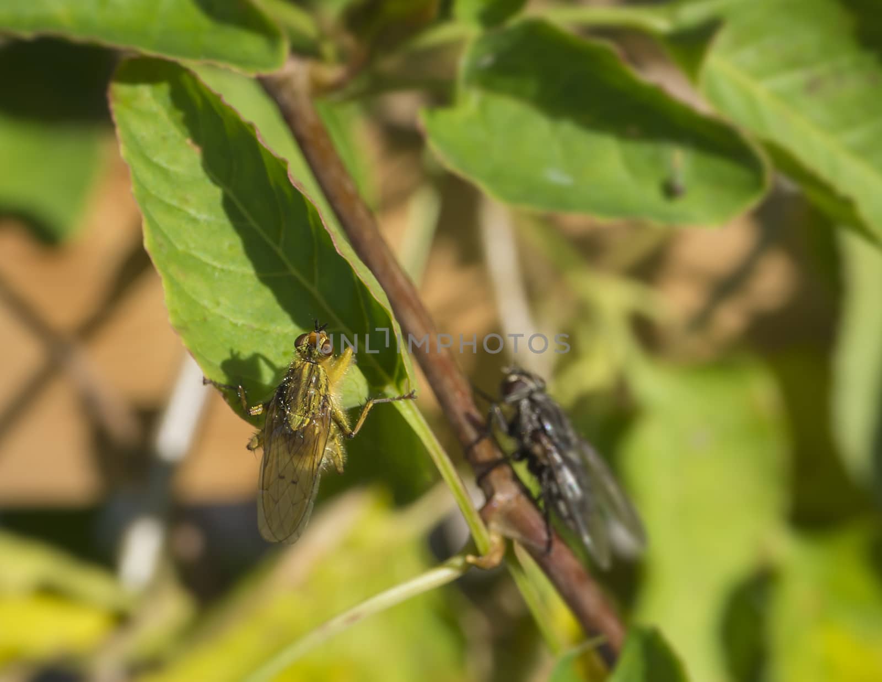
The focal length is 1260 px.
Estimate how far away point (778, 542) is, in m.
0.087
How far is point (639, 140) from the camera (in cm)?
5.9
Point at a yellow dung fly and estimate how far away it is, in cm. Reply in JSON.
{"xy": [302, 433], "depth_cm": 6.6}
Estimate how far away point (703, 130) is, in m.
0.058
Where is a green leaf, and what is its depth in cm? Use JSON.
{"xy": [240, 239], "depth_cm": 5.1}
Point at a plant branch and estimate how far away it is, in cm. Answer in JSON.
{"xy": [441, 363], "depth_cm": 5.2}
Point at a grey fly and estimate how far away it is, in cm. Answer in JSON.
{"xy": [564, 467], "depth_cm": 6.4}
